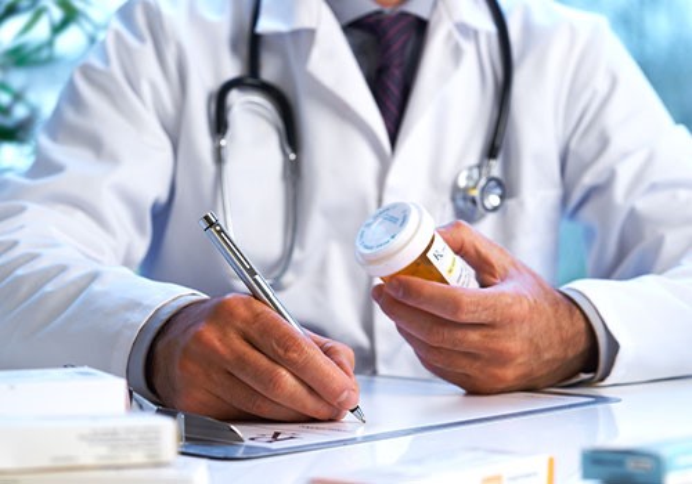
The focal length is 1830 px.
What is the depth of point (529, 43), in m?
1.358
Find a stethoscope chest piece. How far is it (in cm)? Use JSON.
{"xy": [476, 194], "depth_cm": 128.4}
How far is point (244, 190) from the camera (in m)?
1.289
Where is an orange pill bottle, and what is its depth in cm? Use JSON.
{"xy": [408, 246], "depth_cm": 96.6}
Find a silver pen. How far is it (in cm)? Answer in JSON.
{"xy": [249, 275], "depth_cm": 96.6}
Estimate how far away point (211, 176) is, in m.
1.289
